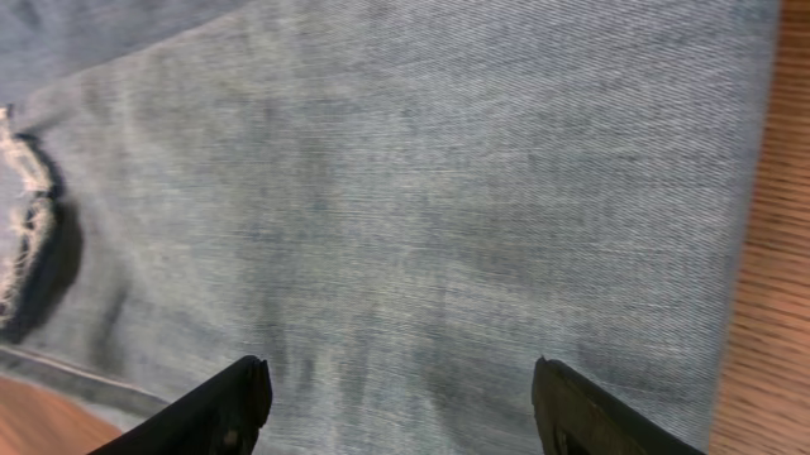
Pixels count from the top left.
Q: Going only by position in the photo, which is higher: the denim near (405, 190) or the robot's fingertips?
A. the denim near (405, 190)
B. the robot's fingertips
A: A
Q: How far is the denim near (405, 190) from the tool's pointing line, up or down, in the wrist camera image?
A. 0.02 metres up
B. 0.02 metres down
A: A
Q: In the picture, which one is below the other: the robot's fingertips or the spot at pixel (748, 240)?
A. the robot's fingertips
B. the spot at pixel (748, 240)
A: A
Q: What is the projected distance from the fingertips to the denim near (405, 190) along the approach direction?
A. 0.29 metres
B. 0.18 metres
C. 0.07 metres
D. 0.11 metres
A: C
